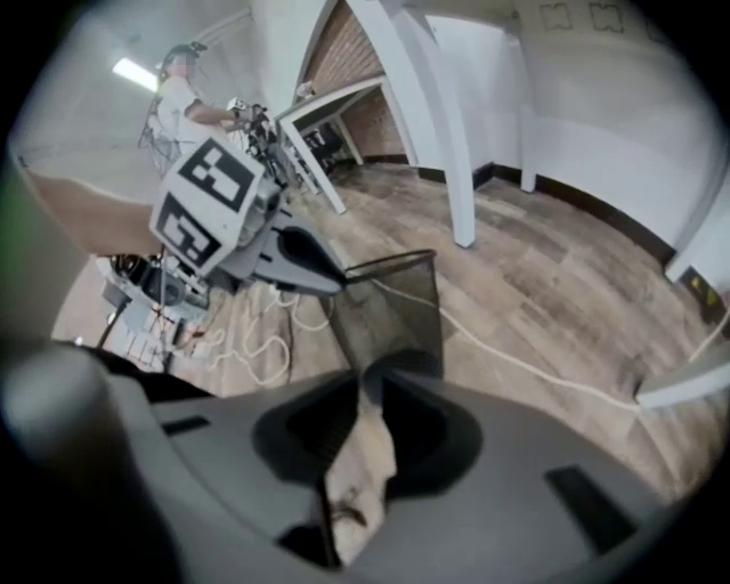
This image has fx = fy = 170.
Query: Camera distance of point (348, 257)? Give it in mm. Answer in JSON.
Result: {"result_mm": 844}
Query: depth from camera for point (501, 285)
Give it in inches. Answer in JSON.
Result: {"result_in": 17.2}
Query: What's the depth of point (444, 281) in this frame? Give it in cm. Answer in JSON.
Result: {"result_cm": 53.7}
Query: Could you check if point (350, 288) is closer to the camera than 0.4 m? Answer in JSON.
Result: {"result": true}
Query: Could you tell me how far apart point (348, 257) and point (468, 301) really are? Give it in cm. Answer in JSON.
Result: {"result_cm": 58.6}
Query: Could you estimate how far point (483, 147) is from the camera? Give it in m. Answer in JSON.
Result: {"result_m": 0.610}
